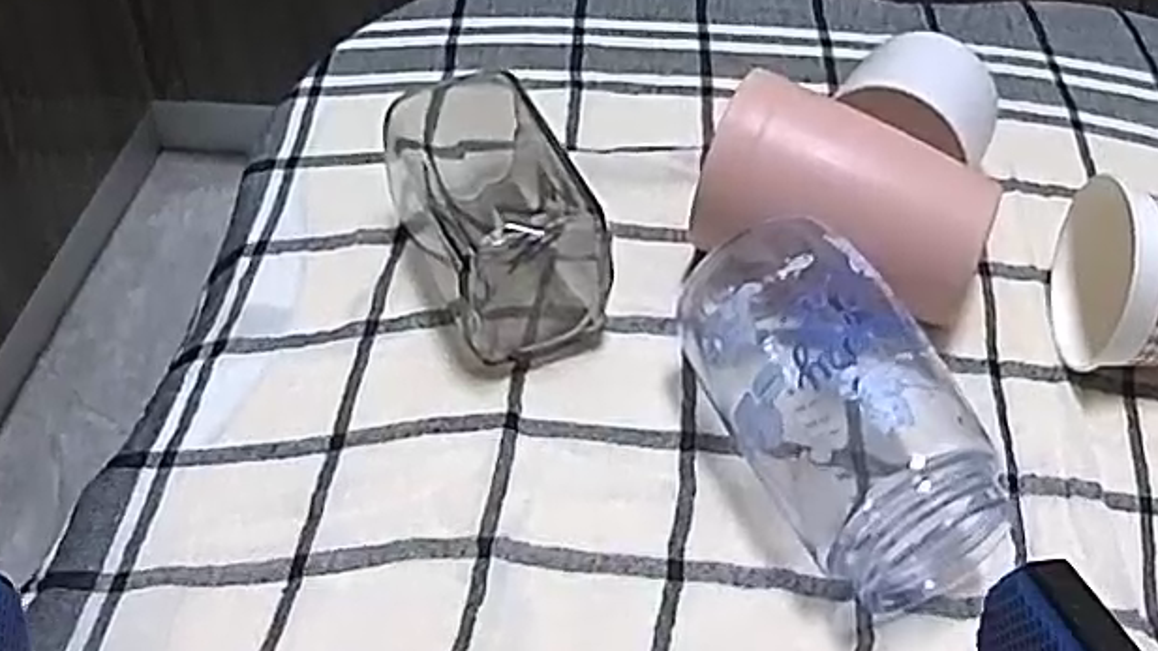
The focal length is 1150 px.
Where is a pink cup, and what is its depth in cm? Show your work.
Location: (792, 151)
Edges: (708, 152), (984, 244)
Apparent size = √((984 - 708)² + (244 - 152)²) = 291 px
Actual size ≈ 10.7 cm
Distance = focal length · actual size / apparent size = 1150 · 10.7 / 291 = 42.3 cm
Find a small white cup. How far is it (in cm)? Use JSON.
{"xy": [928, 83], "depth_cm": 43.2}
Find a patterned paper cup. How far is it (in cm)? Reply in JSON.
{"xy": [1147, 278], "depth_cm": 36.1}
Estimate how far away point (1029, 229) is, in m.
0.464
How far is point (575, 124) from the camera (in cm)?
52.5
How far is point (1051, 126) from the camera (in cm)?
51.3
